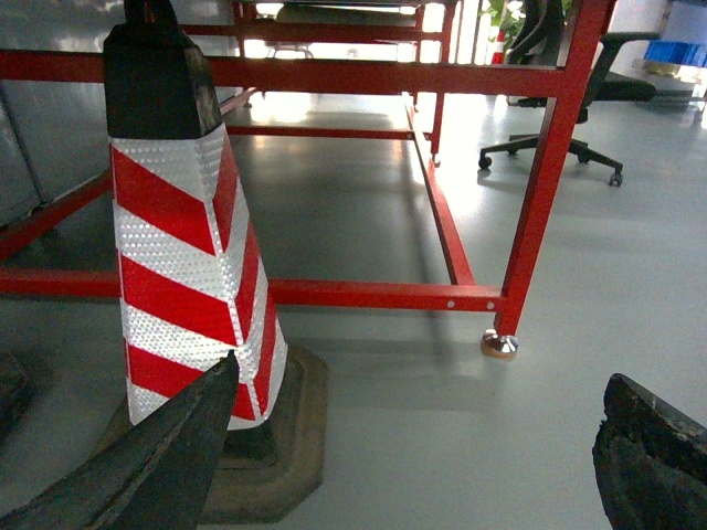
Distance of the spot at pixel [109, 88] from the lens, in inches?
17.8 inches
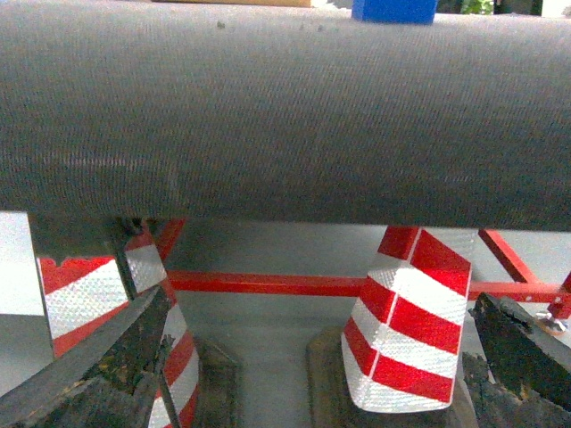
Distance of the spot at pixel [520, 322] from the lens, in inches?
3.4 inches
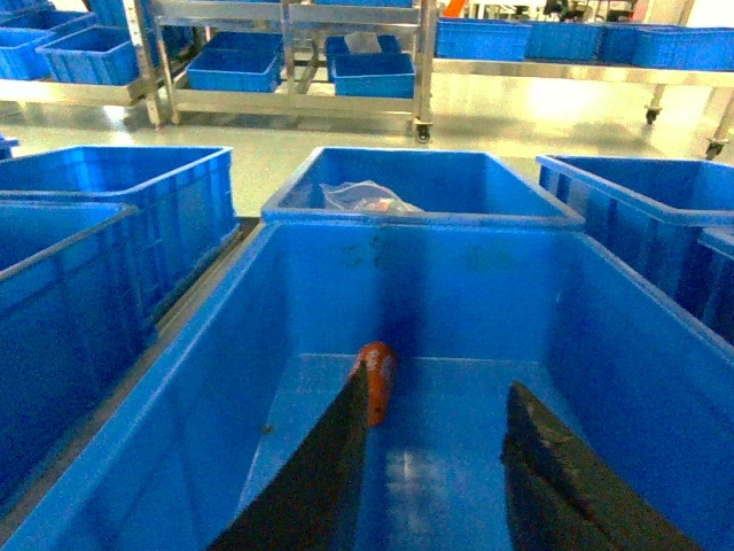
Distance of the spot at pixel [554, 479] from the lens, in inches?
2.9 inches
